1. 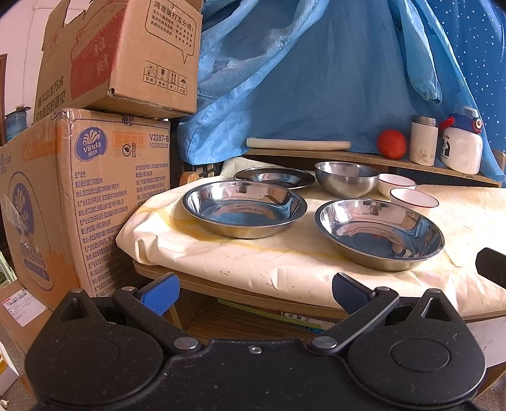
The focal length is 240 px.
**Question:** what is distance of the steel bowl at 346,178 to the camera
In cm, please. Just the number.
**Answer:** 36.1

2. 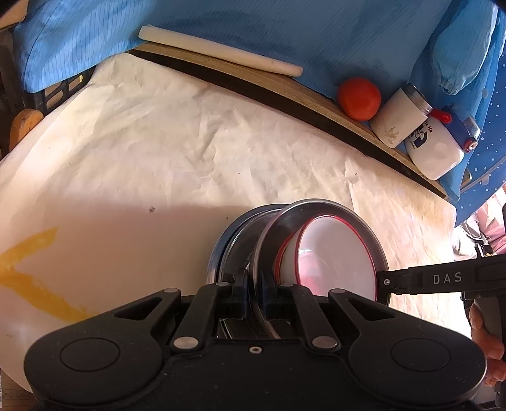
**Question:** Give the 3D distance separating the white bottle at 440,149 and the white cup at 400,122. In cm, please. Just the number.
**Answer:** 10.0

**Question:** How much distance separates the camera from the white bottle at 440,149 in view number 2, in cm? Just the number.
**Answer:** 30.5

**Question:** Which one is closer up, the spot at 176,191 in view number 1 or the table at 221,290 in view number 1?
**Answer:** table at 221,290 in view number 1

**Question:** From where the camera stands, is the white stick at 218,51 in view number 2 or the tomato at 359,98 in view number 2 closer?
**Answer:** white stick

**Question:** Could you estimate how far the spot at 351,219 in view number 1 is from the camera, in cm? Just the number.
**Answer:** 29.2

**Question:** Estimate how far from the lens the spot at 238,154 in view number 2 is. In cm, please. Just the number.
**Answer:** 27.1

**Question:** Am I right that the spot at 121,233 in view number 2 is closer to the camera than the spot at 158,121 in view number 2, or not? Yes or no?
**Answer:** Yes.

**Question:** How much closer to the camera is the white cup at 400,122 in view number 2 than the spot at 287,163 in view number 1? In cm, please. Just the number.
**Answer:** 22.3

